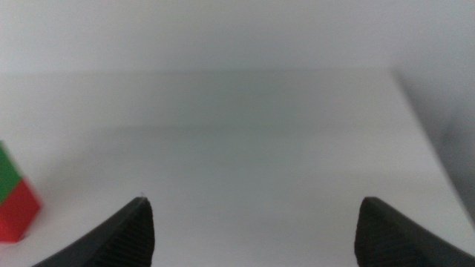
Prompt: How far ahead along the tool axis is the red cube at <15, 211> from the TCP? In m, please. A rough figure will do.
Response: 0.20 m

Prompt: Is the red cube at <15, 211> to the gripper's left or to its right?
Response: Left

